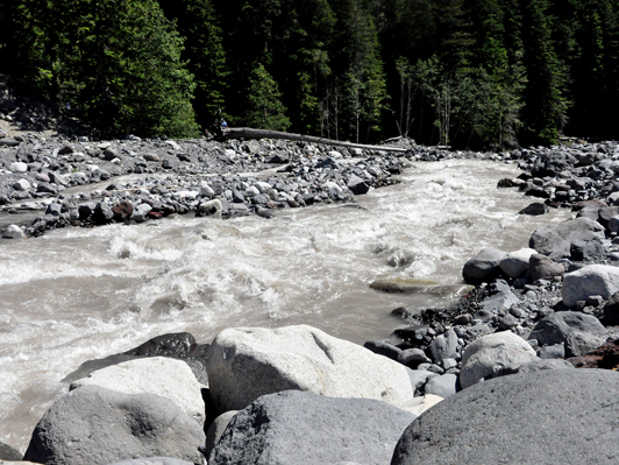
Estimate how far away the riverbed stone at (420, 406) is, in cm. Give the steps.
Opposite edges: (401, 407), (444, 398)
Actual span ~ 32.3 cm
Span in the image = sqrt((444 - 401)**2 + (407 - 398)**2) = 44 px
Focal length ~ 510 px
Depth = focal length * actual span / span in the image = 510 * 32.3 / 44 = 374.4 cm
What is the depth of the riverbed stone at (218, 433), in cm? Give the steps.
Opposite edges: (236, 410), (206, 457)
Actual span ~ 35.2 cm
Span in the image = sqrt((236 - 206)**2 + (457 - 410)**2) = 56 px
Depth = focal length * actual span / span in the image = 510 * 35.2 / 56 = 320.6 cm
